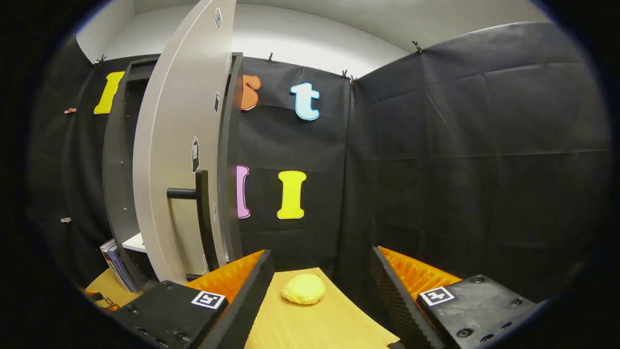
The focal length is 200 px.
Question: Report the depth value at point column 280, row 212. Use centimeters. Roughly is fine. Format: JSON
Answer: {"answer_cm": 101}

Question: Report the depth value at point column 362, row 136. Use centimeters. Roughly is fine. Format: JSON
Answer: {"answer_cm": 101}

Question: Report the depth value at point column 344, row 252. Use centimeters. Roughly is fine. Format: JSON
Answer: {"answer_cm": 109}

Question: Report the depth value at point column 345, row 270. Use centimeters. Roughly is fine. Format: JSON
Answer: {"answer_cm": 106}

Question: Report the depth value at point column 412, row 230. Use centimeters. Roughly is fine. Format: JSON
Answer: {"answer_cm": 68}

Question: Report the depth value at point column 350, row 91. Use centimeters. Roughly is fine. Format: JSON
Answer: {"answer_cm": 115}

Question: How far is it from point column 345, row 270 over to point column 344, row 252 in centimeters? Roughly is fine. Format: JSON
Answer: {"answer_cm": 14}

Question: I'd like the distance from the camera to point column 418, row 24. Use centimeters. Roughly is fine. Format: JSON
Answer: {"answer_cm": 114}

